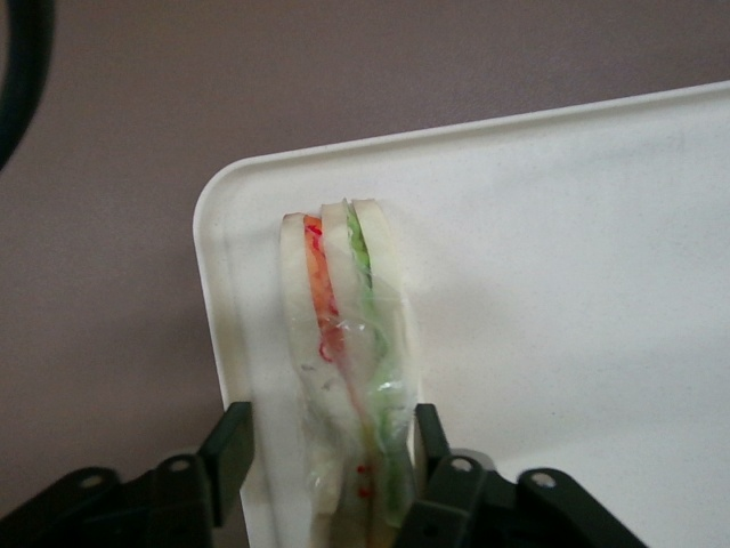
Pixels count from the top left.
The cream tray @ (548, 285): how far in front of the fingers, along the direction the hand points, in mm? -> about 57 millimetres
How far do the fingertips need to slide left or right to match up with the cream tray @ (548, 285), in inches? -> 3.9 inches right
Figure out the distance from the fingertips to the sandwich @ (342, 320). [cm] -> about 3.8 centimetres
